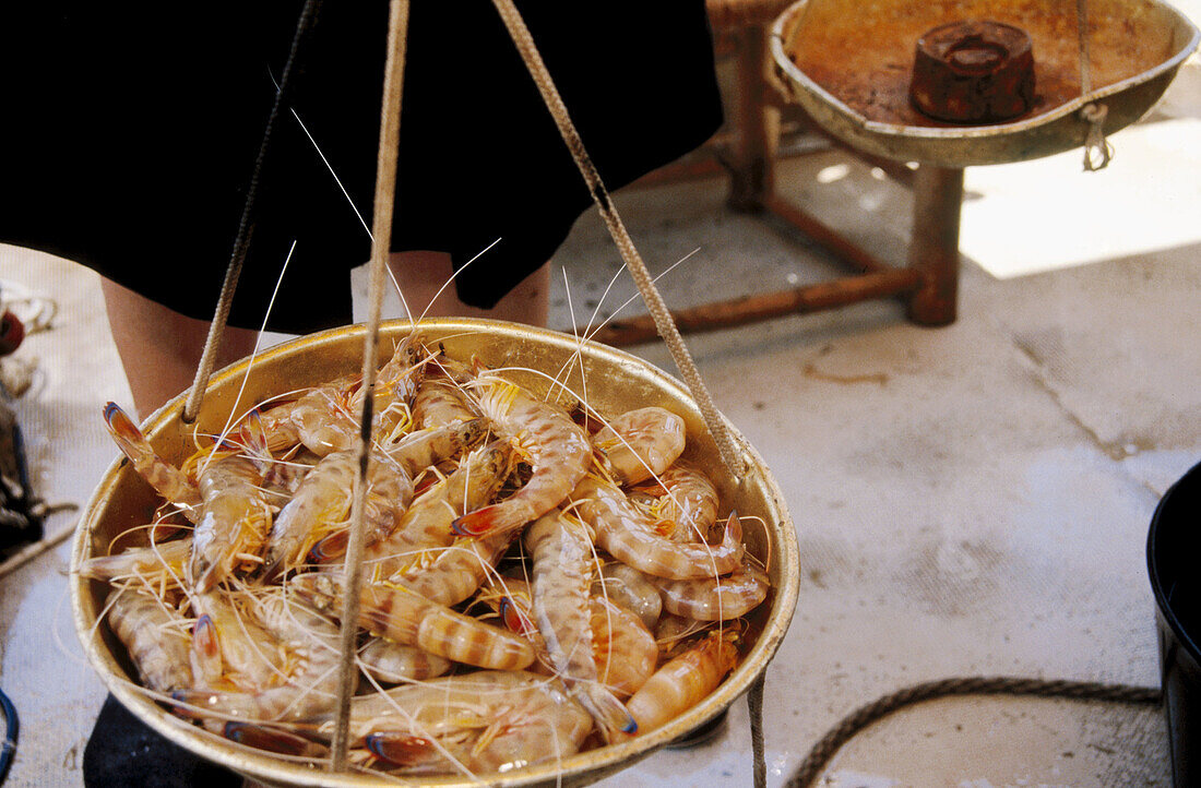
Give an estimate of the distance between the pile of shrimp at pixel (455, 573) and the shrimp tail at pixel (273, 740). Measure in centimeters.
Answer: 12.3 centimeters.
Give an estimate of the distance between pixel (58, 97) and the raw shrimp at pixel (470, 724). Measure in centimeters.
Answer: 45.3 centimeters.
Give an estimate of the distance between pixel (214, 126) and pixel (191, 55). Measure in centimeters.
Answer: 4.5 centimeters.
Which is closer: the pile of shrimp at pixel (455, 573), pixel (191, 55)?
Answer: The pile of shrimp at pixel (455, 573).
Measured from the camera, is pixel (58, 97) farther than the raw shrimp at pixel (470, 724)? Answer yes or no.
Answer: Yes.
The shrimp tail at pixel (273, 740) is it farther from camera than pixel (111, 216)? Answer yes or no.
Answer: No.
